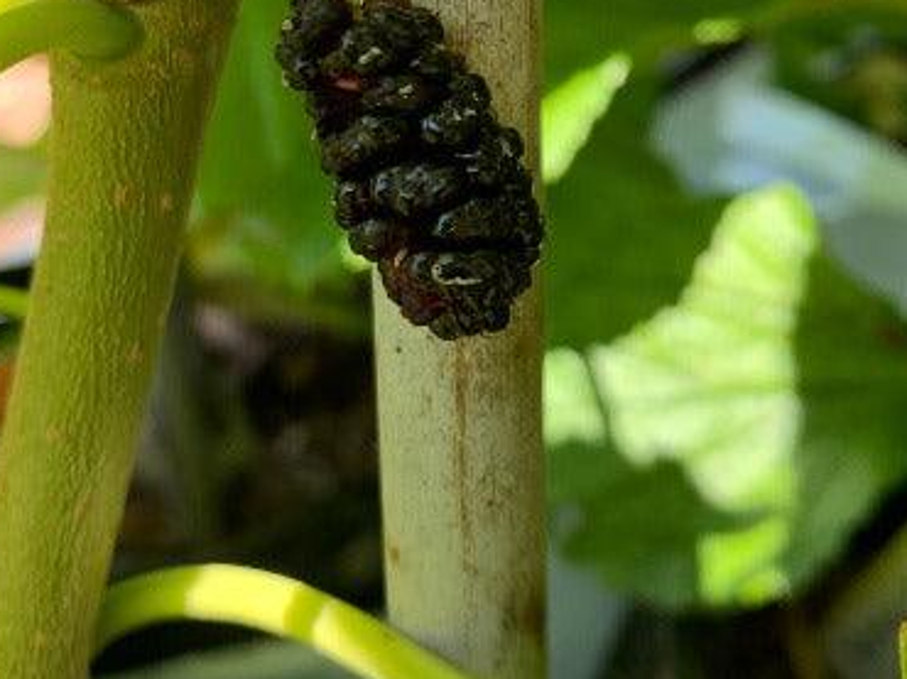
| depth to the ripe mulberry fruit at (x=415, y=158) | 6.5 inches. |
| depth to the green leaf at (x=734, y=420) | 13.1 inches. |
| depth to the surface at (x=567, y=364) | 13.1 inches. |
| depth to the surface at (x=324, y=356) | 16.2 inches. |
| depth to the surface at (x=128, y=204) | 7.5 inches. |
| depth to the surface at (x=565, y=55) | 11.7 inches. |
